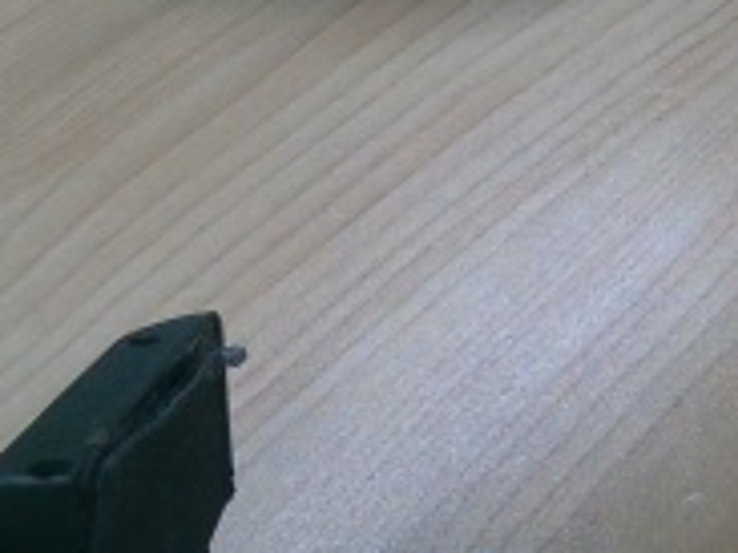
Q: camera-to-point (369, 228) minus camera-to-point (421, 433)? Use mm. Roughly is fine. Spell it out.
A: Twenty-seven millimetres.
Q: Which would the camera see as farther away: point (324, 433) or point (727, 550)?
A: Point (324, 433).
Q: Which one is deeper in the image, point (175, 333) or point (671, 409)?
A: Point (671, 409).
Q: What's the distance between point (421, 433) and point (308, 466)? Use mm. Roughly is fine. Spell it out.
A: Eighteen millimetres.
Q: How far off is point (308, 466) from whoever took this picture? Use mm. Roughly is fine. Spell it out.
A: One hundred thirty-one millimetres.
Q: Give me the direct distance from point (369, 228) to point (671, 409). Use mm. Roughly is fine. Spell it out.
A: Sixty-two millimetres.
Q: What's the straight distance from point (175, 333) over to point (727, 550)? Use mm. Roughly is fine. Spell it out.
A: Seventy-eight millimetres.
